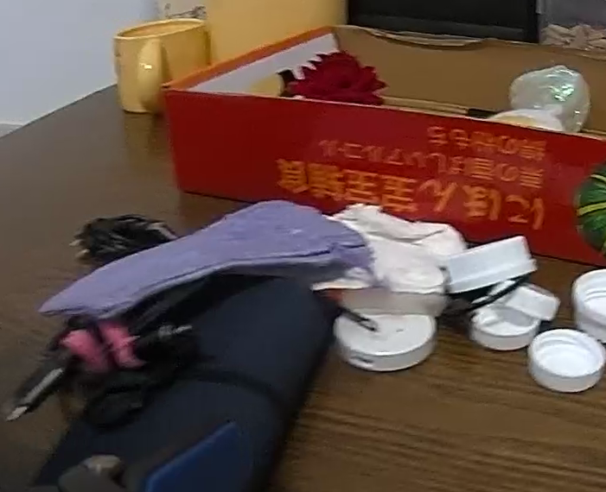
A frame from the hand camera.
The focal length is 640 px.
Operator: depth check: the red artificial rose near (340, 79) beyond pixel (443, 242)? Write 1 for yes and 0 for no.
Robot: 1
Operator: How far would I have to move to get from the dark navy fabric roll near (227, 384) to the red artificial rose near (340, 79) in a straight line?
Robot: 244 mm
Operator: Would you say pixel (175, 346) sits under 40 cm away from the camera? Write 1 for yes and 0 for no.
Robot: 1
